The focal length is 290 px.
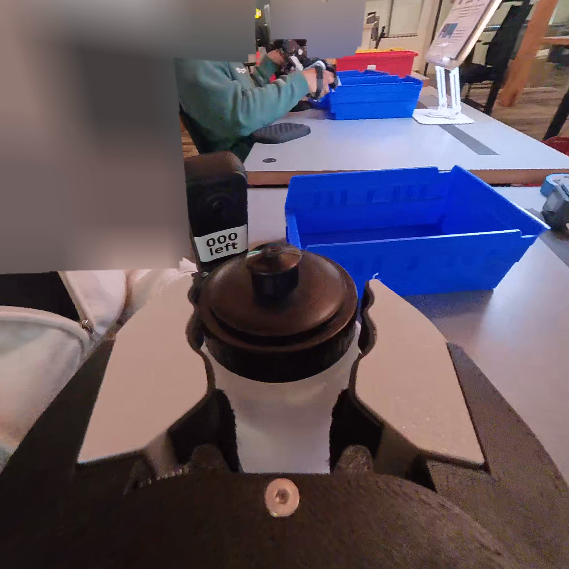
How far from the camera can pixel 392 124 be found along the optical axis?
0.98m

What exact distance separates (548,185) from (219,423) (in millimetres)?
788

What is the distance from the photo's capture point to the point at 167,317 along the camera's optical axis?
0.317 feet

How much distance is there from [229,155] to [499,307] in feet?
1.28

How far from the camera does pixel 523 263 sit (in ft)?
1.49

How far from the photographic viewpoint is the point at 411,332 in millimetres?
93

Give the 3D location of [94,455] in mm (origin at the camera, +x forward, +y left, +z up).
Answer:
(58, 39, -35)

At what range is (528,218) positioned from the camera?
36.2cm

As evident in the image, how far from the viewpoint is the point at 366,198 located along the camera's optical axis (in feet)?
1.69

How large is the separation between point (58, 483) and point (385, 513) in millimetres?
59

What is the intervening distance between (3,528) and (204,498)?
0.112 ft

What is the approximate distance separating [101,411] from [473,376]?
0.09 metres

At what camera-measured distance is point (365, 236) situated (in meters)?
0.53

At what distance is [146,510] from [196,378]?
1.25 inches

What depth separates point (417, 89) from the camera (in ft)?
3.21

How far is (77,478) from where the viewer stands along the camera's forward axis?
54 mm

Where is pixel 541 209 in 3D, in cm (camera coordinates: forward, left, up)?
(58.1, -50.1, 14.6)

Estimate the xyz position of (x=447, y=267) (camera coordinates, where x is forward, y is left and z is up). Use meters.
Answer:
(0.374, -0.207, 0.021)
